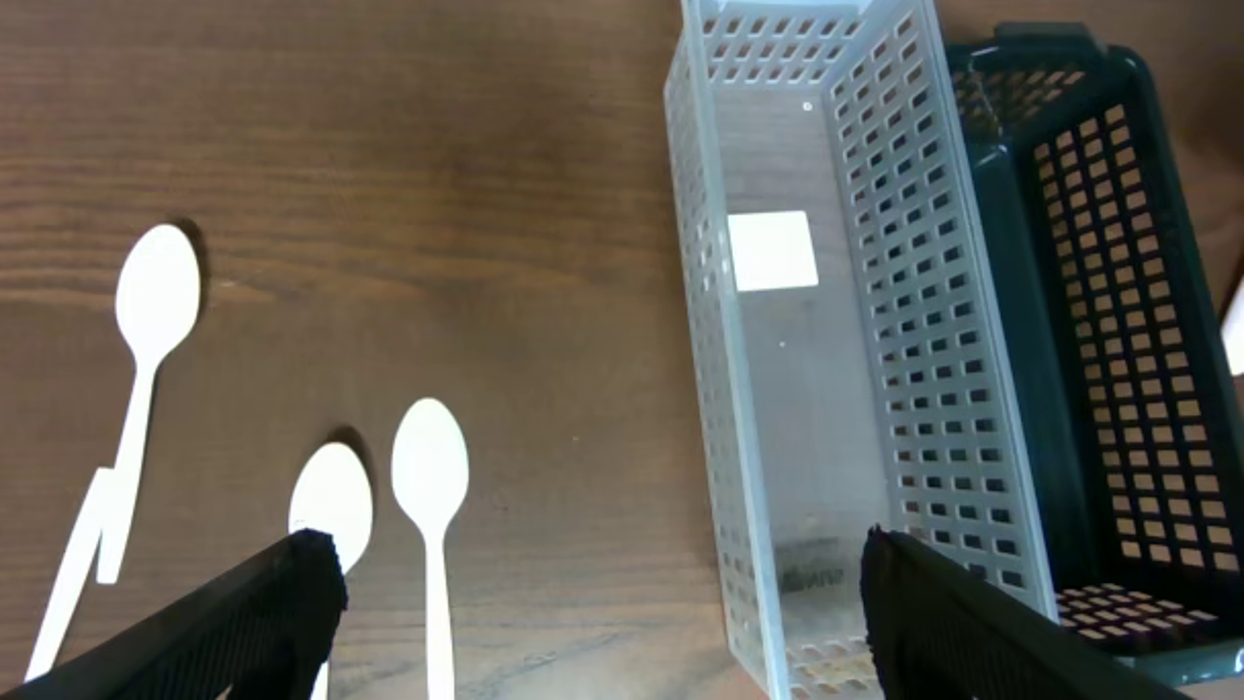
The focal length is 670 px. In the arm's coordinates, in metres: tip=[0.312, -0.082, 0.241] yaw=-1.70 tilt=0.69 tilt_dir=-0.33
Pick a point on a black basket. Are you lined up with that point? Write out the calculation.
Black basket: at (1109, 322)
Going straight down, the gripper lands at: (506, 502)
Offset right in the image ≈ 0.323 m
Offset up in the image ≈ 0.099 m
Image right, in the arm's axes = (cos(yaw), sin(yaw)) = (cos(-1.70), sin(-1.70)) = (-0.129, -0.992)
Image up, in the arm's axes = (-sin(yaw), cos(yaw)) = (0.992, -0.129)
Move = offset right × image right + offset up × image up = 0.323 × (-0.129, -0.992) + 0.099 × (0.992, -0.129) = (0.057, -0.333) m
Goal = tip + move = (0.312, -0.082) + (0.057, -0.333) = (0.369, -0.415) m
Length of the move = √(0.057² + (-0.333)²) = 0.338 m
Lined up (within 0.02 m)? 0.338 ≥ 0.02, so no
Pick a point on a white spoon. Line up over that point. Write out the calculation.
White spoon: at (332, 492)
Going straight down, the gripper lands at: (506, 502)
Offset right in the image ≈ -0.083 m
Offset up in the image ≈ 0.004 m
Image right, in the arm's axes = (cos(yaw), sin(yaw)) = (cos(-1.70), sin(-1.70)) = (-0.129, -0.992)
Image up, in the arm's axes = (-sin(yaw), cos(yaw)) = (0.992, -0.129)
Move = offset right × image right + offset up × image up = -0.083 × (-0.129, -0.992) + 0.004 × (0.992, -0.129) = (0.015, 0.082) m
Goal = tip + move = (0.312, -0.082) + (0.015, 0.082) = (0.327, 0.000) m
Length of the move = √(0.015² + 0.082²) = 0.083 m
Lined up before moving (within 0.02 m)? 0.083 ≥ 0.02, so no
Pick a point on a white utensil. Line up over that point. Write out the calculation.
White utensil: at (78, 557)
Going straight down, the gripper lands at: (506, 502)
Offset right in the image ≈ -0.195 m
Offset up in the image ≈ -0.027 m
Image right, in the arm's axes = (cos(yaw), sin(yaw)) = (cos(-1.70), sin(-1.70)) = (-0.129, -0.992)
Image up, in the arm's axes = (-sin(yaw), cos(yaw)) = (0.992, -0.129)
Move = offset right × image right + offset up × image up = -0.195 × (-0.129, -0.992) + (-0.027) × (0.992, -0.129) = (-0.002, 0.197) m
Goal = tip + move = (0.312, -0.082) + (-0.002, 0.197) = (0.310, 0.115) m
Length of the move = √((-0.002)² + 0.197²) = 0.197 m
Lined up before moving (within 0.02 m)? 0.197 ≥ 0.02, so no
